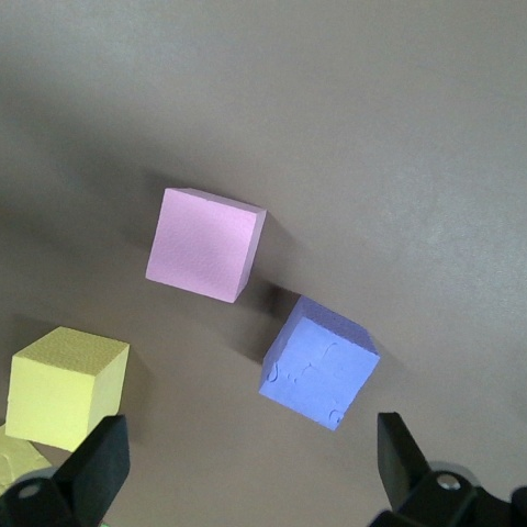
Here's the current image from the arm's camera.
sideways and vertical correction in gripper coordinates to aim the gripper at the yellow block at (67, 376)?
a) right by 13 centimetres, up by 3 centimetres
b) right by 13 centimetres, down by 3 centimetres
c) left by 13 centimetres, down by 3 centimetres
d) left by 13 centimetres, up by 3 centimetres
c
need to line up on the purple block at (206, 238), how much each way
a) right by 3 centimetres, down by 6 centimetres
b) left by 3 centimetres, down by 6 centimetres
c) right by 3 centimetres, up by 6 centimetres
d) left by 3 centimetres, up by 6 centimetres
d
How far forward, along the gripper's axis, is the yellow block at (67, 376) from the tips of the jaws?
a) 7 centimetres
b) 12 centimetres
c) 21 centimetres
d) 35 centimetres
b
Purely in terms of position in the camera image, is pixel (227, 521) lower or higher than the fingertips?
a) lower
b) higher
a
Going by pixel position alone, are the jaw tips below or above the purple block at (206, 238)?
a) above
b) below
b
